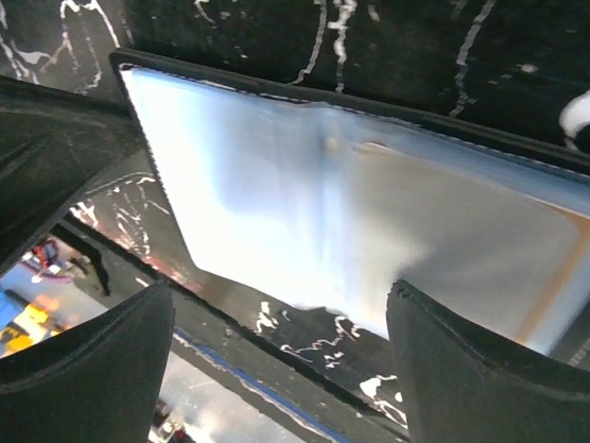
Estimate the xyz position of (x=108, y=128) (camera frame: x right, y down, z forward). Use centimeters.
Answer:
(-6.4, -3.2, 15.6)

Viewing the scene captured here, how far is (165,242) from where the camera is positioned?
24.4 centimetres

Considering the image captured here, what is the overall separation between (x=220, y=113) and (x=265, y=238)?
5.2 cm

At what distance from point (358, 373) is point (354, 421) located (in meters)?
0.079

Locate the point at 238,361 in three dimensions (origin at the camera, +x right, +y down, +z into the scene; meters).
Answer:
(-0.041, 0.102, 0.332)

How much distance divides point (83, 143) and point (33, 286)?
1.629ft

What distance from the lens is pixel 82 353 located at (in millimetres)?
84

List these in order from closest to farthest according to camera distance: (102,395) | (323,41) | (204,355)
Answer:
(102,395) → (323,41) → (204,355)

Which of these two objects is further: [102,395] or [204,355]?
[204,355]

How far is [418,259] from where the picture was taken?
0.446 ft

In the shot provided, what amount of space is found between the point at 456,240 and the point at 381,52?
5.3cm

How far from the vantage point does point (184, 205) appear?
0.595ft

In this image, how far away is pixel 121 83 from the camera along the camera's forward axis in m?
0.152

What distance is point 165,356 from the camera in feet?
0.434

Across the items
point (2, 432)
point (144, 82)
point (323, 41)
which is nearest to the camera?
point (2, 432)

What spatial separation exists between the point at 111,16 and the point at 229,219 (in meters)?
0.077

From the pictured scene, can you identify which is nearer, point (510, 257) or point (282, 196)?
point (510, 257)

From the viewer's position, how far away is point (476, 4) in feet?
0.284

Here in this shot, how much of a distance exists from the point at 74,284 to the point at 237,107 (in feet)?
1.149

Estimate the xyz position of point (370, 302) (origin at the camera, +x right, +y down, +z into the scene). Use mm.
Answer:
(27, 29, 164)

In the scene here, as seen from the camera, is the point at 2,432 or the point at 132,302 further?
the point at 132,302

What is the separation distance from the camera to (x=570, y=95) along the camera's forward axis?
0.293 ft

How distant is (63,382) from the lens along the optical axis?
73mm
